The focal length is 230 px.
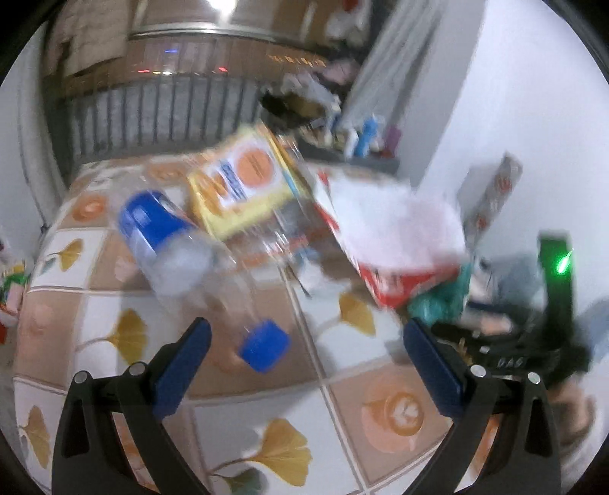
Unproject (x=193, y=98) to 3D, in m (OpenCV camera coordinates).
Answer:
(-0.930, -1.328, 1.503)

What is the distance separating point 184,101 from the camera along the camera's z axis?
148.5 centimetres

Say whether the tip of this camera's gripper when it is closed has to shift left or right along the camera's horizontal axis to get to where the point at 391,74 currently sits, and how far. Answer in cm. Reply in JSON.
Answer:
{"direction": "right", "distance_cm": 51.4}

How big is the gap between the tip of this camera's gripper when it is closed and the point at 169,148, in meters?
2.07

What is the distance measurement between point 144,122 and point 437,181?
2.31 meters

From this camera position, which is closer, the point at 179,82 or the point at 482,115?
the point at 482,115

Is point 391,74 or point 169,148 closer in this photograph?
point 391,74

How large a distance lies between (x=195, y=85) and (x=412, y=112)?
1.79 m

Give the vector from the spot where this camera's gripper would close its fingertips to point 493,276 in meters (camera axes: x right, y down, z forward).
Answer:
(1.268, 0.109, 1.055)

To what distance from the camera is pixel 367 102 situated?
1137mm

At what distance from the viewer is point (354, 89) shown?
3.662 ft

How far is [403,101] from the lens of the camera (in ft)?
3.70

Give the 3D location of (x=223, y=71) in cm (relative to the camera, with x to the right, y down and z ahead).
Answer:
(-71.0, -164.6, 153.6)

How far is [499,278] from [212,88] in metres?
2.77

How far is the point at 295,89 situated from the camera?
1.30 m

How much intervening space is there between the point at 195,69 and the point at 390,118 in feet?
5.57

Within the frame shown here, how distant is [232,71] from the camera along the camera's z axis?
1.57 metres

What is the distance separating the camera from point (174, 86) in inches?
56.61

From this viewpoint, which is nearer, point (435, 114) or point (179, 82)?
point (435, 114)

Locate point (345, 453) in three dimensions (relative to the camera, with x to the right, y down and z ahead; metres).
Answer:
(0.030, 0.141, 0.120)

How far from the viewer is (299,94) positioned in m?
1.29

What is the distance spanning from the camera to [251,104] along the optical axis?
6.086ft

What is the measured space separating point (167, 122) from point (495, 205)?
2.57 m

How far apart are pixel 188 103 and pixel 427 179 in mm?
1928
